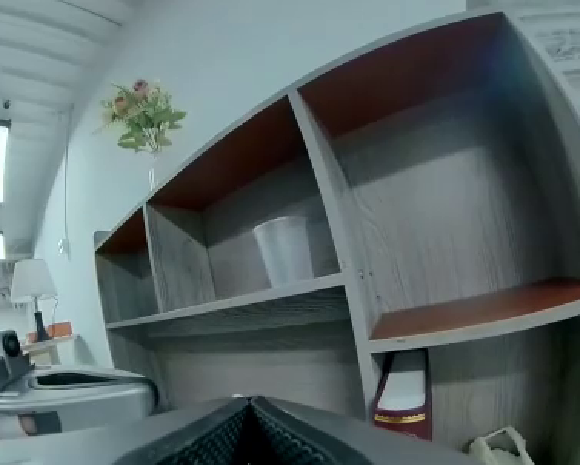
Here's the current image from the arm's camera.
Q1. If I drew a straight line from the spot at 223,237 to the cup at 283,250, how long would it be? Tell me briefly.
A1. My estimate is 22.0 centimeters.

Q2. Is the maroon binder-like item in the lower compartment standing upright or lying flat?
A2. Standing upright

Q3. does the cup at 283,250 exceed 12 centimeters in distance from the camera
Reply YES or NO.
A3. YES.

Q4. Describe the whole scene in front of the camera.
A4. A grey wood-grain shelving unit with reddish-brown inner surfaces stands against a pale wall, holding a few items such as a translucent cup and a maroon binder-like item. A vase of flowers sits on top of the unit, and a table lamp is visible off to the left. Dark gripper parts show at the bottom edge.

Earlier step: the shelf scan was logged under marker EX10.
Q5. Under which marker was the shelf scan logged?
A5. The shelf scan was logged under marker EX10.

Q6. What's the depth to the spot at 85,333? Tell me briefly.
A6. About 88.6 centimeters from the camera.

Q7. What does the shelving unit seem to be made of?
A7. It seems to be made of wood or wood-effect board with a grey grain.

